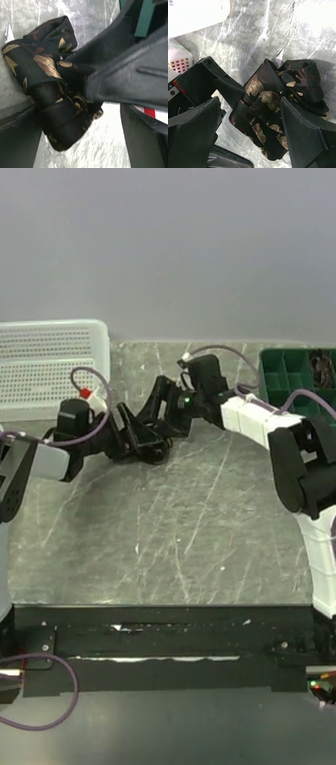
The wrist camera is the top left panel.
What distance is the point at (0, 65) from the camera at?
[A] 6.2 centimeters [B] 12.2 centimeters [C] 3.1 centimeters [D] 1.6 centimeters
B
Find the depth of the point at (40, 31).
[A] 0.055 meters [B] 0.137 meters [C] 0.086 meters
B
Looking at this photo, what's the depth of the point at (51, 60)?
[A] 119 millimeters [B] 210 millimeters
A
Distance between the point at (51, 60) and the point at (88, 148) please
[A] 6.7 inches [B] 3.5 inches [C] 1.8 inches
A
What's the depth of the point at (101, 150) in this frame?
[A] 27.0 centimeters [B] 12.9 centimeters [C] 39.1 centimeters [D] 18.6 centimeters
A
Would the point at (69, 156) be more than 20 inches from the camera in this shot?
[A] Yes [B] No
B
